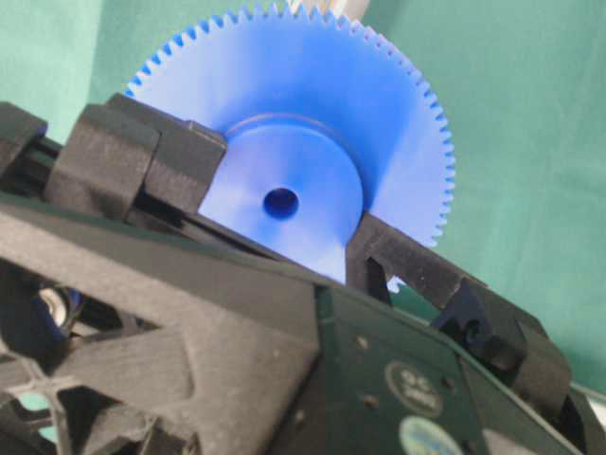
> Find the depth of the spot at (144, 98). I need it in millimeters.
167
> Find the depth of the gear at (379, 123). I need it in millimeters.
170
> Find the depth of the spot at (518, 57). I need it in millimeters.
280
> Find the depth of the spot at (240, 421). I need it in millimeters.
88
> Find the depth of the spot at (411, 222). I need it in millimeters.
179
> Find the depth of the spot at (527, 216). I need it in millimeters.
299
